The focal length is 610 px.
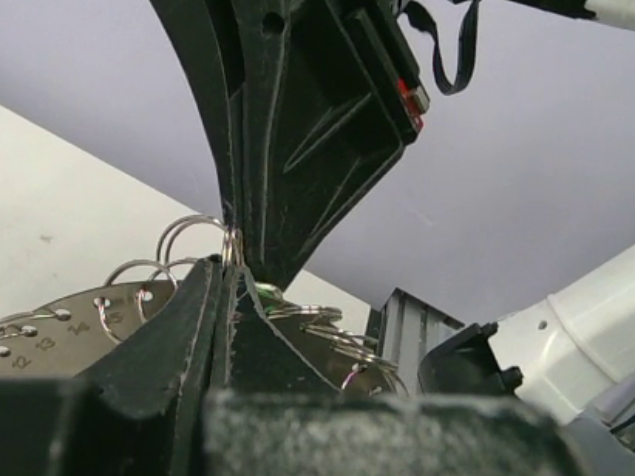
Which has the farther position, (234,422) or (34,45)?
(34,45)

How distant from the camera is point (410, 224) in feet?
2.39

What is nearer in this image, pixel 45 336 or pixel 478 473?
pixel 478 473

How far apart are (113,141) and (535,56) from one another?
0.50 meters

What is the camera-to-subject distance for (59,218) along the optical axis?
575mm

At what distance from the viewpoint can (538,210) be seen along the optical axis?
2.283 ft

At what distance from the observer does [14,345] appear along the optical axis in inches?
6.21

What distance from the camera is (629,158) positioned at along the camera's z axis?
2.154 feet

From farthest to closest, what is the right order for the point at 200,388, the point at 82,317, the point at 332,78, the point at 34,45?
1. the point at 34,45
2. the point at 332,78
3. the point at 82,317
4. the point at 200,388

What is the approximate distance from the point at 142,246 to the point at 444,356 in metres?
0.31

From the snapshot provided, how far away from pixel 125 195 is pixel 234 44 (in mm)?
500

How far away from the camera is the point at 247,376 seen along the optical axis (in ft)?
0.27

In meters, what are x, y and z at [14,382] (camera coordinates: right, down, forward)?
(-0.017, 0.008, 0.033)

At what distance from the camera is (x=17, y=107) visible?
0.75 m

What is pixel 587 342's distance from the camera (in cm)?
39.2

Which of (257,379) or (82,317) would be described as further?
(82,317)

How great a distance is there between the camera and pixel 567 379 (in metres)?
0.40

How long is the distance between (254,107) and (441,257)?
581mm

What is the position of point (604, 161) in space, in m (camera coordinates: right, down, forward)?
(0.295, -0.080, 0.661)

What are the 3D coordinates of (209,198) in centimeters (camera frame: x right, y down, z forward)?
(-13.8, -5.0, 76.1)

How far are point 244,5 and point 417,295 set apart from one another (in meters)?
0.61

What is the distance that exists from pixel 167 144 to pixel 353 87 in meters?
0.57

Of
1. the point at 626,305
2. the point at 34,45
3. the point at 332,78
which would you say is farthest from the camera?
the point at 34,45
